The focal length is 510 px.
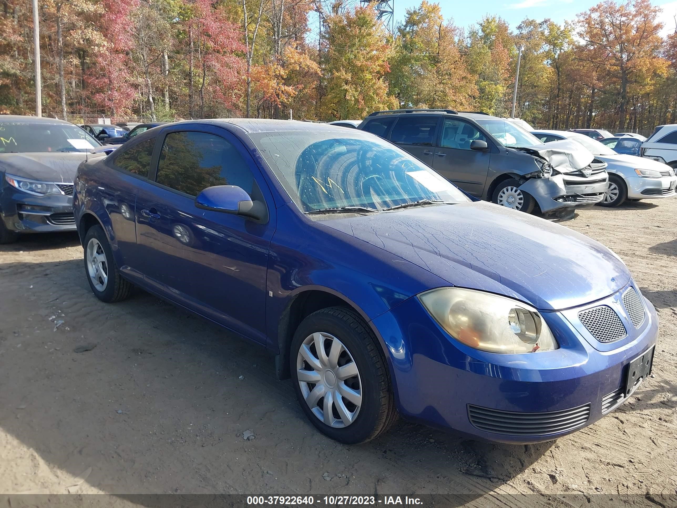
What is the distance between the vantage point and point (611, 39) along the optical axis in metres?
44.8

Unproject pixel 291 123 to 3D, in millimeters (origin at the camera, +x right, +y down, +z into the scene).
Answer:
(-371, -1023, 4000)

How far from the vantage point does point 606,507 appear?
2.37 metres

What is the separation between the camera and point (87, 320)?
172 inches

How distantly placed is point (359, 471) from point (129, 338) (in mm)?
2334

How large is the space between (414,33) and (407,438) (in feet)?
141

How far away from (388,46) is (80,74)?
20.3m

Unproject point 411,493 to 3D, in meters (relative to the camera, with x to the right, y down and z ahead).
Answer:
(0.35, 1.14, 2.44)

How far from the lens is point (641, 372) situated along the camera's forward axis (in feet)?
8.54

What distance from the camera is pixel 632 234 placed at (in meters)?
8.43

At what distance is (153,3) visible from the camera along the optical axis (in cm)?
3306

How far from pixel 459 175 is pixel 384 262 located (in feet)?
23.7

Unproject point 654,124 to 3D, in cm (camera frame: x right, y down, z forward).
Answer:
(3482, -1431, 5644)

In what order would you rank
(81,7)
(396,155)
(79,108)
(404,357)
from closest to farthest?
(404,357) < (396,155) < (81,7) < (79,108)

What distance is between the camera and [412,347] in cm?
236

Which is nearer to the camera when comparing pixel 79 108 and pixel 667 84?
pixel 79 108

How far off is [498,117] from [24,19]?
32.2 meters

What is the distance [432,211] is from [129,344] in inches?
98.6

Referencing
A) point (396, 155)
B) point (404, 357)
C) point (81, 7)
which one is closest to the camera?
point (404, 357)

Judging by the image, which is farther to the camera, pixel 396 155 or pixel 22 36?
pixel 22 36

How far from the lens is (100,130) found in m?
18.5

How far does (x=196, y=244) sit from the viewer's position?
11.4ft

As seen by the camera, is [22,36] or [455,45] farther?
[455,45]
